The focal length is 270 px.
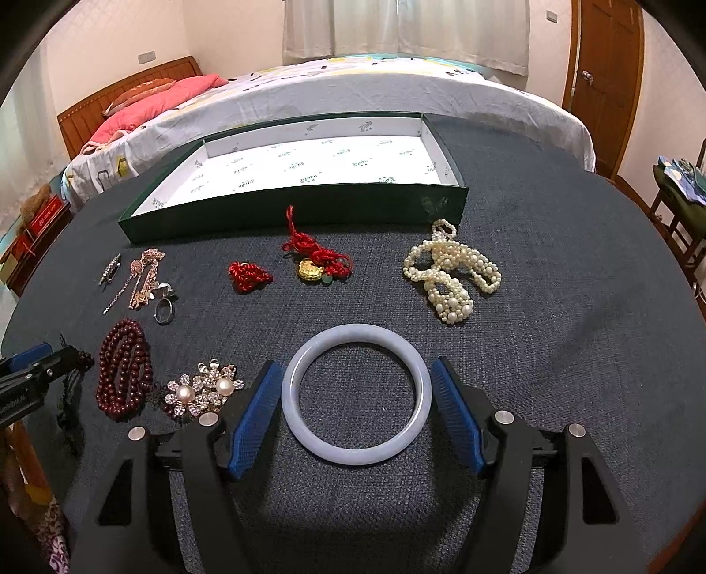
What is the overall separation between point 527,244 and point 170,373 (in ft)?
0.868

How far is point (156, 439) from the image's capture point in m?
0.061

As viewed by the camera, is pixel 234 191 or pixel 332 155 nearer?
pixel 234 191

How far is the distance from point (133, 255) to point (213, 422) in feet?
0.787

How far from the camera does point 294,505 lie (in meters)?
0.088

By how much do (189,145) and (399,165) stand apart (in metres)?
0.547

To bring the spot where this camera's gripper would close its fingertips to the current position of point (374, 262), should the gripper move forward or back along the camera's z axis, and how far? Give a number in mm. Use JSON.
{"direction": "forward", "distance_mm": 43}

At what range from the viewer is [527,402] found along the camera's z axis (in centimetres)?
10.8

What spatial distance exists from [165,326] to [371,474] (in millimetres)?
156

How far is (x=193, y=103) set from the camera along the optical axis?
69.3 centimetres

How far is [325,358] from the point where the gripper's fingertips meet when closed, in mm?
18

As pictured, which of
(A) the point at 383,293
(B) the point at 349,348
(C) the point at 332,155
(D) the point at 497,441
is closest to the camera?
(D) the point at 497,441

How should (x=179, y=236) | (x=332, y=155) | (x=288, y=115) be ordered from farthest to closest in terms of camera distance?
(x=288, y=115) > (x=332, y=155) > (x=179, y=236)

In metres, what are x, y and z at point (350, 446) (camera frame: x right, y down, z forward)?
(-0.002, 0.066, 0.106)

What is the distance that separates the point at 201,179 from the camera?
0.284 meters

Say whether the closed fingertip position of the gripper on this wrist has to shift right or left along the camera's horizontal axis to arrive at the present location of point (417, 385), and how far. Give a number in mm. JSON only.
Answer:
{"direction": "right", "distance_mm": 27}

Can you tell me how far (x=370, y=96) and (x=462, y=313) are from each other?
1.672ft

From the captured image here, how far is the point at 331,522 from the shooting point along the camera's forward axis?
0.273 ft

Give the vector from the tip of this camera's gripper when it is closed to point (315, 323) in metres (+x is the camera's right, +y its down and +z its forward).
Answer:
(-0.023, -0.021, 0.017)

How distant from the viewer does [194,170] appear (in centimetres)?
30.9

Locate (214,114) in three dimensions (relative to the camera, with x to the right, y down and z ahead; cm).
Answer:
(-35.4, -45.3, 49.6)

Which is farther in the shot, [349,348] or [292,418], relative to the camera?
[349,348]

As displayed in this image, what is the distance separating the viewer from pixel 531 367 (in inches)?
4.71

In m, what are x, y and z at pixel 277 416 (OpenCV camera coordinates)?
(-0.037, 0.057, 0.115)

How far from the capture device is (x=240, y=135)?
0.314 m

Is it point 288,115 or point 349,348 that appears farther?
point 288,115

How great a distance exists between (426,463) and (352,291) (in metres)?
0.102
